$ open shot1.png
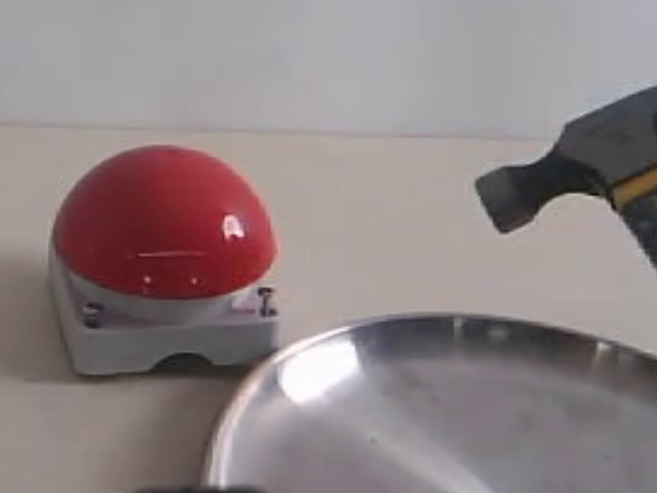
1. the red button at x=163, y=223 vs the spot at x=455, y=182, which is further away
The spot at x=455, y=182
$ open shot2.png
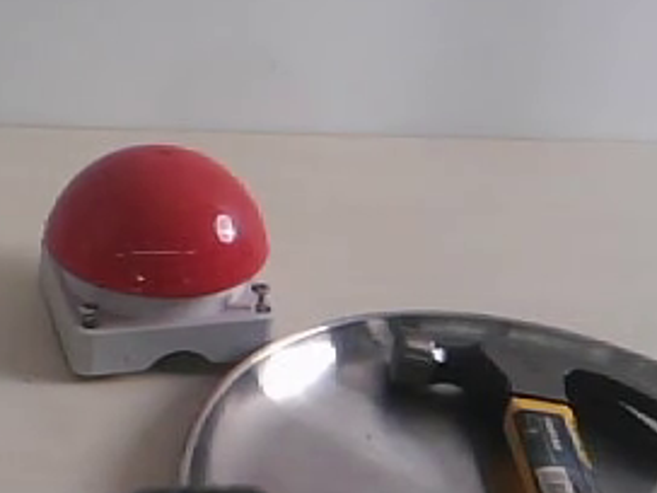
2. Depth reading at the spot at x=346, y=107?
701 millimeters
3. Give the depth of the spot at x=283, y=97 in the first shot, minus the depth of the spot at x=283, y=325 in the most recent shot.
164 millimeters
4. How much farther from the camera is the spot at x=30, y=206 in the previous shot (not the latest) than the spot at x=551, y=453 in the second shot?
138 millimeters
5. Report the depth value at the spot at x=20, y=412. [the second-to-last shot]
431 millimeters
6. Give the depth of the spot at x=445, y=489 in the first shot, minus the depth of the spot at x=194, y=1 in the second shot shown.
-190 millimeters
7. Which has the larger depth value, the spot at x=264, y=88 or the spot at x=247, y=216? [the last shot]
The spot at x=264, y=88
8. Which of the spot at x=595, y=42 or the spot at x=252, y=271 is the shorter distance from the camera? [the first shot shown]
The spot at x=252, y=271
